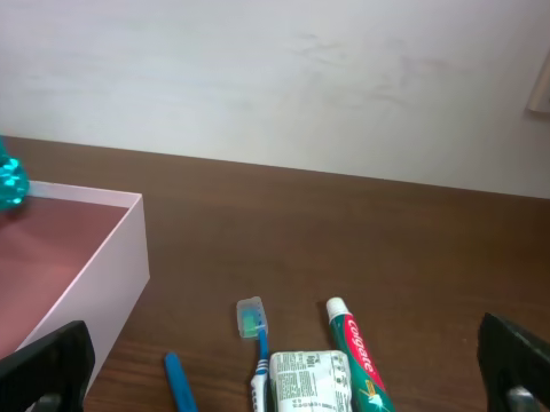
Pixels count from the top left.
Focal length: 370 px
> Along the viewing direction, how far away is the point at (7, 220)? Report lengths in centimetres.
33.5
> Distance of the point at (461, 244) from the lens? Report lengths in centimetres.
47.3
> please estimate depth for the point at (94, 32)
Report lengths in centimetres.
53.8
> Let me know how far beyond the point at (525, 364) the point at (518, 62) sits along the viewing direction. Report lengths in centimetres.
44.5
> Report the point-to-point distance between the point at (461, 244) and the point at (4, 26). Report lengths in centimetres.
71.6
